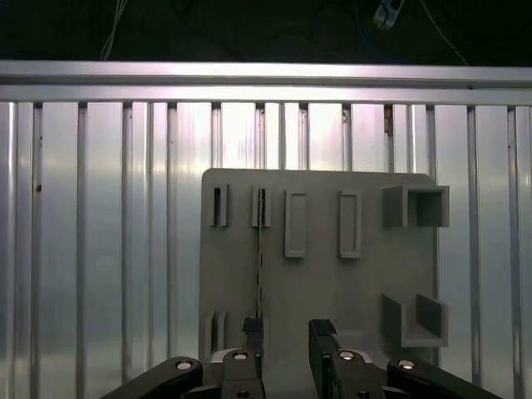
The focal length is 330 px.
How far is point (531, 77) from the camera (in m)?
0.306
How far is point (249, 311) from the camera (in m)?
0.284
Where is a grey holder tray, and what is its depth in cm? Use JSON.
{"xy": [347, 243], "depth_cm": 28.1}
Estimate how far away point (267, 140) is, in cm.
29.9
